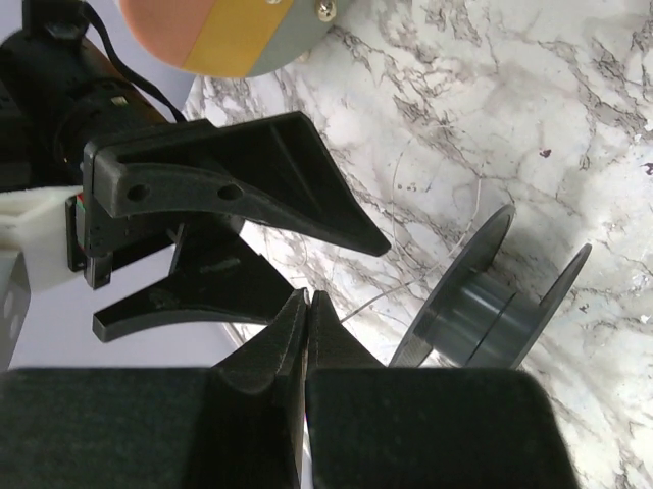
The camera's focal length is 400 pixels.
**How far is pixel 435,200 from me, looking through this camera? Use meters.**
about 0.447 meters

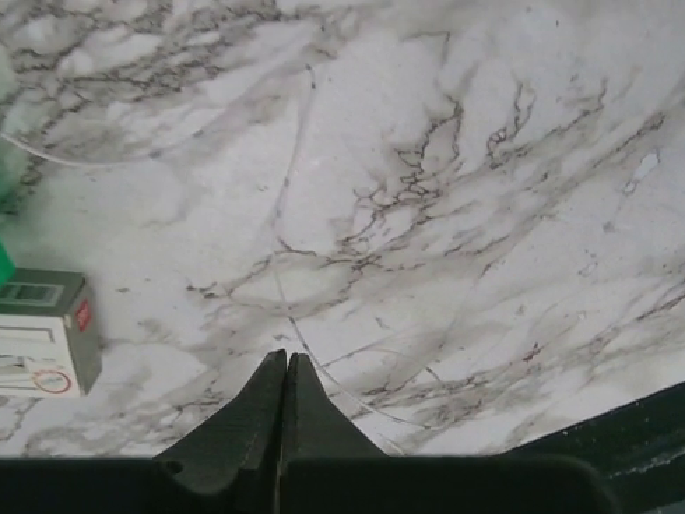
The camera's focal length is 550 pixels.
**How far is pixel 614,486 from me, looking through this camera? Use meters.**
about 0.380 meters

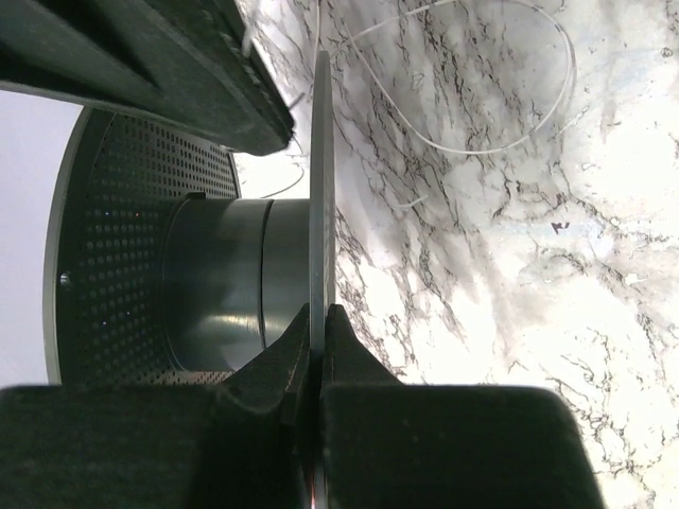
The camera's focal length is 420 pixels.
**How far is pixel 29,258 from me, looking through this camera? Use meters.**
about 0.494 meters

